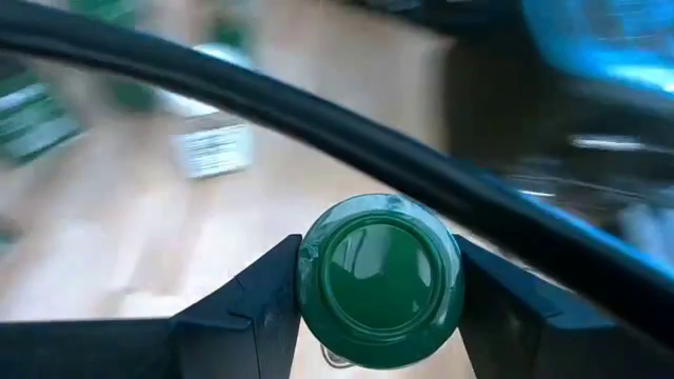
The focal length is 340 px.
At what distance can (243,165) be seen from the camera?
317 millimetres

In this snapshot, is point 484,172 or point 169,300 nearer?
point 169,300

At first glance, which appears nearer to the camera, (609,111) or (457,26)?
(609,111)

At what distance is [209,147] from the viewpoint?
0.266 meters

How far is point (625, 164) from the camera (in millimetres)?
300

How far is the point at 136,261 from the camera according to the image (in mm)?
260

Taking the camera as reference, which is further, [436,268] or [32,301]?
[32,301]

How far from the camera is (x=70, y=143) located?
0.283 metres

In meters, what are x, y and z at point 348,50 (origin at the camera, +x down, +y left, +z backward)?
(-0.175, -0.008, -0.421)

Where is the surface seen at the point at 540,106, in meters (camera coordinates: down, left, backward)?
(-0.064, -0.149, -0.254)

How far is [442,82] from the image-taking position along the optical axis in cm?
36.8

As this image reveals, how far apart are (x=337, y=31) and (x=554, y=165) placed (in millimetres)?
294

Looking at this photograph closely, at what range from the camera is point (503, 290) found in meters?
0.070

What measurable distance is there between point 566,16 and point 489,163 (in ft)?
0.434

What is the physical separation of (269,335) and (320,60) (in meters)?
0.381

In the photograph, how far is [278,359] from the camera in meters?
0.074

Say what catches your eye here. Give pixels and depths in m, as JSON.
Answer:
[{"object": "green-capped jar", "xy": [379, 276], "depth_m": 0.080}]

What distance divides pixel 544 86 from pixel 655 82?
3.08 inches
